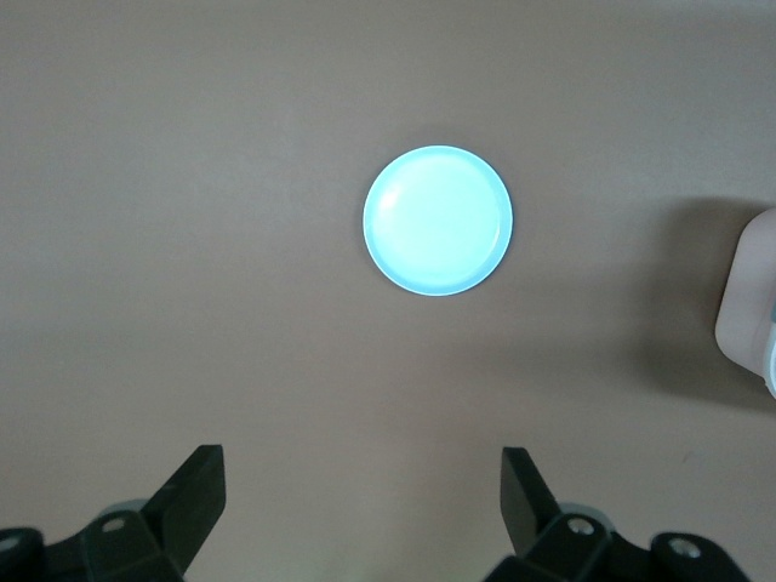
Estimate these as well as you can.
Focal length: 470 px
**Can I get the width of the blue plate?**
7.3 inches

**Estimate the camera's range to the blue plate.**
23.5 inches

